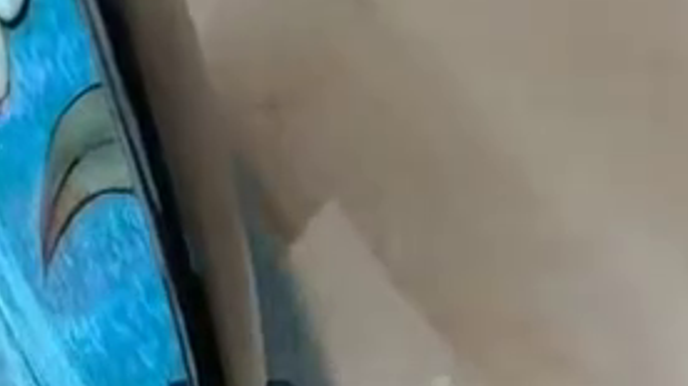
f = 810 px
1. depth from camera for the spot at (x=320, y=68)
A) 419mm B) 211mm C) 835mm
B
2. I need to know if the spot at (x=539, y=23) is closer than 300mm to the camera.
A) Yes B) No
A
3. Which has the larger depth value, the spot at (x=631, y=170) or the spot at (x=322, y=98)?
A) the spot at (x=322, y=98) B) the spot at (x=631, y=170)
A
4. Estimate the distance between the camera and the spot at (x=320, y=120).
A) 304mm B) 211mm C) 147mm D) 438mm
B
5. How far is the spot at (x=512, y=334) from me, looking through this camera?
A) 178mm B) 60mm C) 124mm D) 87mm
A
